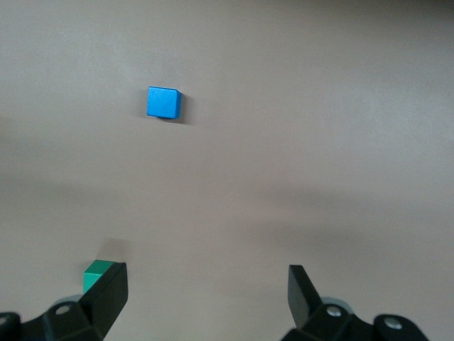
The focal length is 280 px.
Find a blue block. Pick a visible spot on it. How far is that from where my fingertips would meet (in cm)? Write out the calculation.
Where the fingertips would meet: pixel (210, 271), depth: about 16.4 cm
Blue block: pixel (164, 101), depth: about 46.6 cm
Ahead = object depth - fingertip depth = 46.6 - 16.4 = 30.2 cm
Right of the fingertips: about -9.8 cm
Down from the fingertips: about -17.9 cm
Distance = sqrt(ahead^2 + right^2 + down^2) = sqrt(30.2^2 + (-9.8)^2 + (-17.9)^2) = 36.4 cm
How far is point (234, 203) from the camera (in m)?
0.558
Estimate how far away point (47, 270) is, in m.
0.579
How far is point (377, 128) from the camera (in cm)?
53.4
